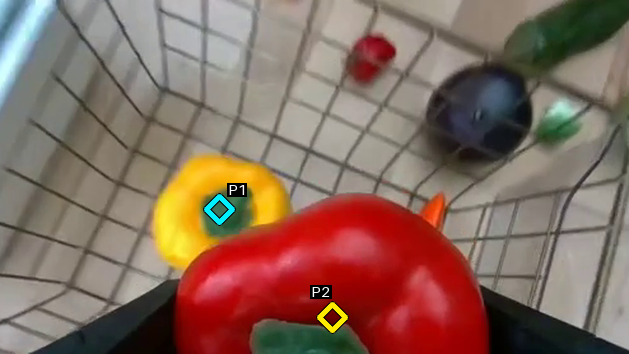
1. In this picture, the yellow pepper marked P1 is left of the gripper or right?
left
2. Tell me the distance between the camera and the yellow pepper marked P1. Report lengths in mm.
214
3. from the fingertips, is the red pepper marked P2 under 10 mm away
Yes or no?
no
